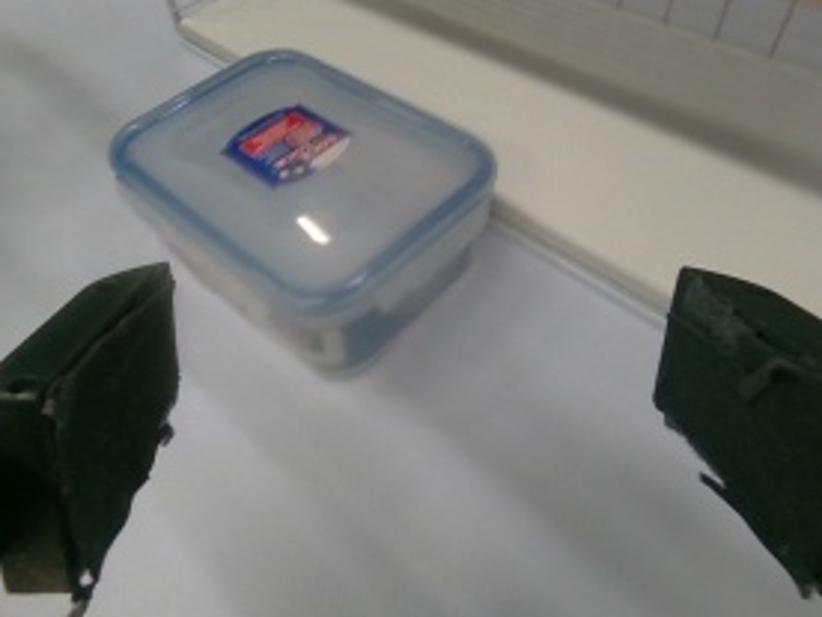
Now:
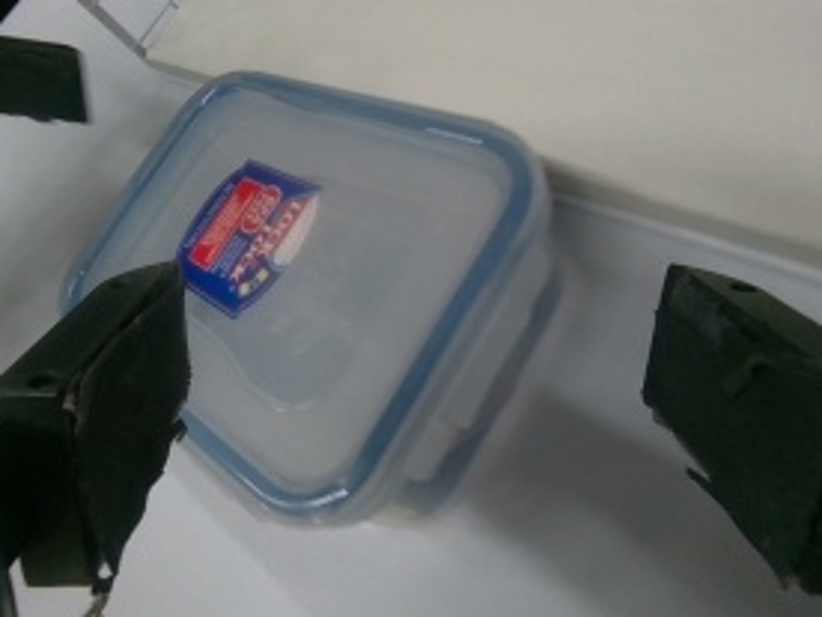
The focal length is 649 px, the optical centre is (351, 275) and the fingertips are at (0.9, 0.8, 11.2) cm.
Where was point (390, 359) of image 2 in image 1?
[381, 235]
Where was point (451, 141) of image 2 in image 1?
[445, 138]
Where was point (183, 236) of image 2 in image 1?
[237, 132]
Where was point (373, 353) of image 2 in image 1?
[367, 230]
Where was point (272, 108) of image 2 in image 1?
[318, 81]
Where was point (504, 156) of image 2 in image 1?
[478, 155]
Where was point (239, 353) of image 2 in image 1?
[271, 209]
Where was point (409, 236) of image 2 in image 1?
[407, 177]
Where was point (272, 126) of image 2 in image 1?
[318, 91]
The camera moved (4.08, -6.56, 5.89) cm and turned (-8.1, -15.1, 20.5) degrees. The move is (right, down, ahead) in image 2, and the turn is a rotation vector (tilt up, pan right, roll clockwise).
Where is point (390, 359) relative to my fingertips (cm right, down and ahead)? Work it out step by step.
In image 1: (381, 235)
Lens distortion: small
Corrected for the turn = (381, 235) rotated by (8.1, 15.1, -20.5) degrees = (523, 99)
Parallax in y = 99 - 359 = -260 px
Pixels from centre = 99 - 275 = -176 px
Depth = (focal length * move down - pixels from centre * move ahead) / parallax = (649 * (-6.56) - (-176) * 5.89) / (-260) = (-4257.44 - (-1036.64)) / (-260) = -3220.8 / (-260) = 12.4 cm
Right of the camera = (x - centre x) * depth / focal length = (390 - 351) * 12.4 / 649 = 0.7 cm
Down from the camera = (y - centre y) * depth / focal length = (359 - 275) * 12.4 / 649 = 1.6 cm
From the fingertips = (right, down, depth) - fingertips = (0.7, 1.6, 12.4) - (0.9, 0.8, 11.2) = (-0.2, 0.8, 1.2) cm
Would the fingertips close on that exact spot? maybe
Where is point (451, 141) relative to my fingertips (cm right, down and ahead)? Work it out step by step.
In image 1: (445, 138)
Lens distortion: small
Corrected for the turn = (445, 138) rotated by (8.1, 15.1, -20.5) degrees = (556, -33)
Parallax in y = -33 - 141 = -174 px
Pixels from centre = -33 - 275 = -308 px
Depth = (focal length * move down - pixels from centre * move ahead) / parallax = (649 * (-6.56) - (-308) * 5.89) / (-174) = (-4257.44 - (-1814.12)) / (-174) = -2443.32 / (-174) = 14.0 cm
Right of the camera = (x - centre x) * depth / focal length = (451 - 351) * 14.0 / 649 = 2.2 cm
Down from the camera = (y - centre y) * depth / focal length = (141 - 275) * 14.0 / 649 = -2.9 cm
From the fingertips = (right, down, depth) - fingertips = (2.2, -2.9, 14.0) - (0.9, 0.8, 11.2) = (1.3, -3.7, 2.8) cm
Would the fingertips close on that exact spot? no
